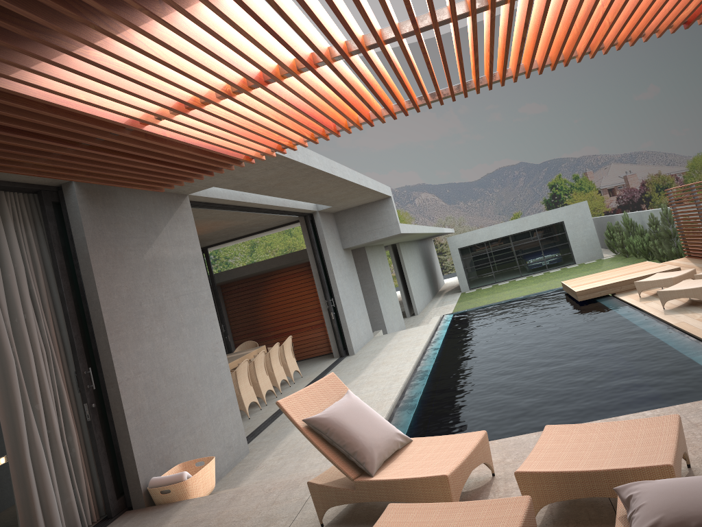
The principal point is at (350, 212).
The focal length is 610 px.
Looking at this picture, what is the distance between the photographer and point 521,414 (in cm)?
613

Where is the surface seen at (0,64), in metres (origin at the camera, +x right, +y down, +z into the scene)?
(-1.56, -0.66, 2.69)

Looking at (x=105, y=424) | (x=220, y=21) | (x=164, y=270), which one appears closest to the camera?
(x=220, y=21)

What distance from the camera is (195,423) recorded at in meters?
6.40

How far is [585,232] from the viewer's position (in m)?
28.5

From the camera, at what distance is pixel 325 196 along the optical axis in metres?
11.4

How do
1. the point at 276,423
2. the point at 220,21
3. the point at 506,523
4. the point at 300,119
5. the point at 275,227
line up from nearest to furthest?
the point at 506,523 → the point at 220,21 → the point at 300,119 → the point at 276,423 → the point at 275,227

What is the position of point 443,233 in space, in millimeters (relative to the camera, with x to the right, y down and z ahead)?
(4928, 1115, 32136)

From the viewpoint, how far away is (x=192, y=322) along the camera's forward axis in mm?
6922

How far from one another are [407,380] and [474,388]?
181cm

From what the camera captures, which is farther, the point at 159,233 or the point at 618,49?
the point at 159,233

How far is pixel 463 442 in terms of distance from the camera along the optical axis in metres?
3.93

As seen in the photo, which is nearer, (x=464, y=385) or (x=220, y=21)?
(x=220, y=21)

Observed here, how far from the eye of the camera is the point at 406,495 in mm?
3554

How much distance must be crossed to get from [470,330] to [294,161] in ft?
22.1

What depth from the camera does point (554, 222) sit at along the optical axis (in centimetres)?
2884

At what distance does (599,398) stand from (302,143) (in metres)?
3.83

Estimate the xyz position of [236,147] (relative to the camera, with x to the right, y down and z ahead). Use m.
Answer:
(-0.99, -0.56, 5.22)

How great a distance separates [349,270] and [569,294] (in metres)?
5.13

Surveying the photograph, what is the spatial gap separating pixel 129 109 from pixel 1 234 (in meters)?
2.25

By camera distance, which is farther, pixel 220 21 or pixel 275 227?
pixel 275 227

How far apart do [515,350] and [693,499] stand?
7.36m

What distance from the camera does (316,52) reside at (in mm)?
3422
